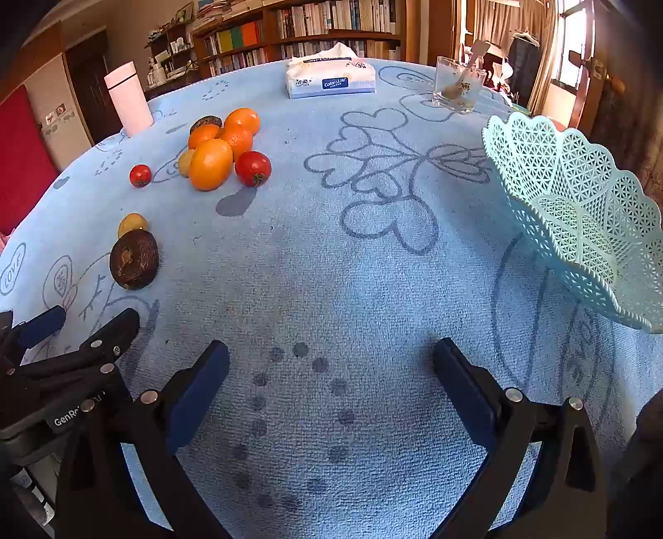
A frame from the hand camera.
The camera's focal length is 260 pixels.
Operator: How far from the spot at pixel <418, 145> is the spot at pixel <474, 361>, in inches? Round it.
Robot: 7 inches
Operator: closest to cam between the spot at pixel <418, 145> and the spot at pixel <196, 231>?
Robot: the spot at pixel <196, 231>
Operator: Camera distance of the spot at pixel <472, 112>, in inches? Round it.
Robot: 10 inches
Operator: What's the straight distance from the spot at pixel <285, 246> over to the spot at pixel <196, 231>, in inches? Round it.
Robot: 3 inches
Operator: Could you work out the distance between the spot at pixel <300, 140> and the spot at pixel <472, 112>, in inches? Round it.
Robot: 10 inches
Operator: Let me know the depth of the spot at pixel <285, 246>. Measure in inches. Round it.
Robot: 6 inches
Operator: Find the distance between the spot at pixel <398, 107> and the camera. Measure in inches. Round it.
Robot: 10 inches
